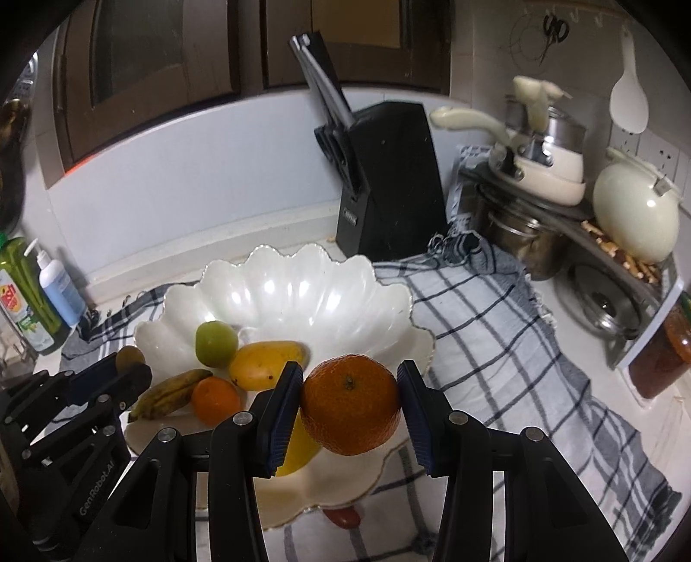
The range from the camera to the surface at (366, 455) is 16.5 cm.
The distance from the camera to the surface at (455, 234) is 39.1 cm.
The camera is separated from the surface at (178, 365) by 23.9 cm.
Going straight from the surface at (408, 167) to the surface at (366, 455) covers 31.2 cm.
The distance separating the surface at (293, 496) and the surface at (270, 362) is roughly 11.7 cm.
